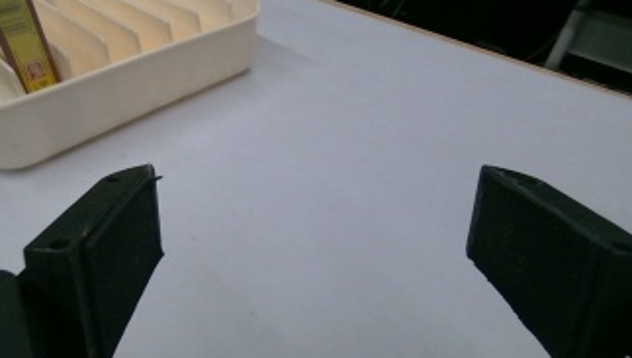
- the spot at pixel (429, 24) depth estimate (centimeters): 185.3
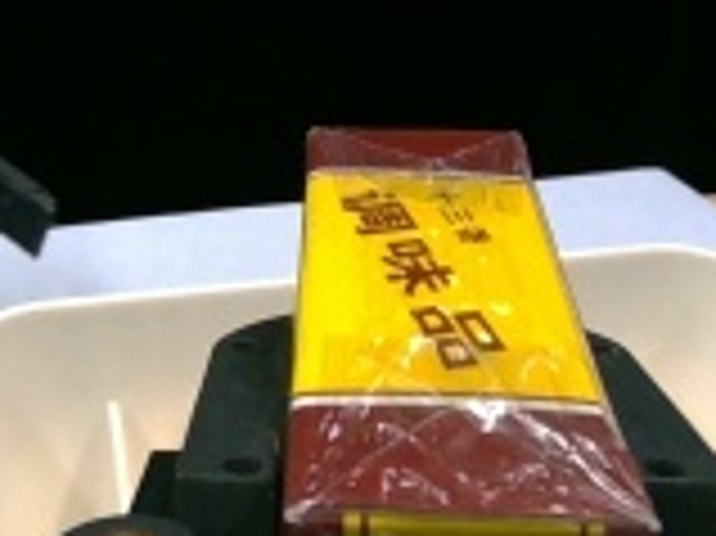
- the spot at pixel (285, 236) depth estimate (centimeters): 49.6
